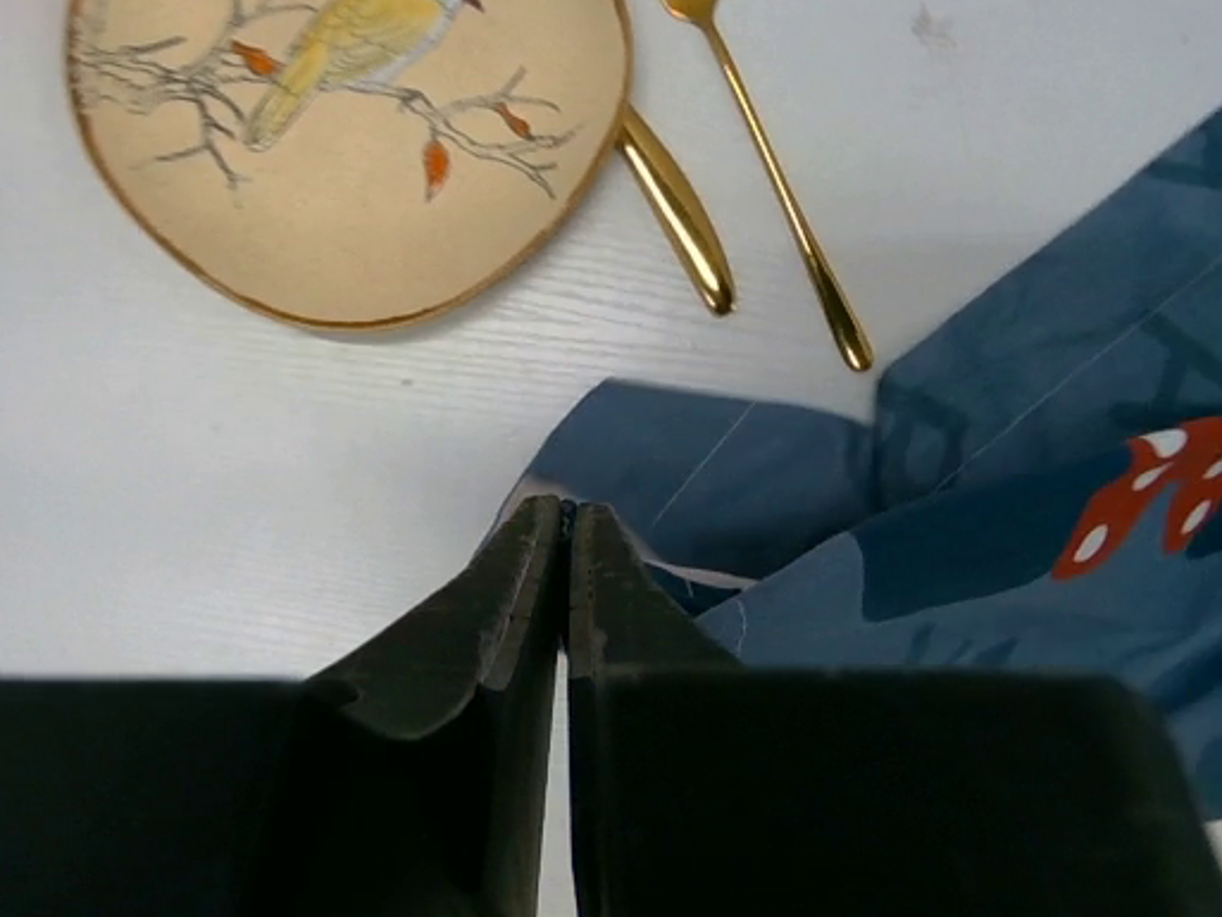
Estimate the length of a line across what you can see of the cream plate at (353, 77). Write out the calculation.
Actual size ~ 20.1 cm
Edge pixels: (70, 76), (627, 76)
Size in the image = 627 - 70 = 557 px
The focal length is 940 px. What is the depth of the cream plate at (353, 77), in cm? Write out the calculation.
Depth = focal length * actual size / size in the image = 940 * 20.1 / 557 = 33.9 cm
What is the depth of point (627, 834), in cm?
3.1
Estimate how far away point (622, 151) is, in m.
0.36
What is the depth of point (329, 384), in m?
0.36
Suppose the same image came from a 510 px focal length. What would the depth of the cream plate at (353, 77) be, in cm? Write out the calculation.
Depth = focal length * actual size / size in the image = 510 * 20.1 / 557 = 18.4 cm
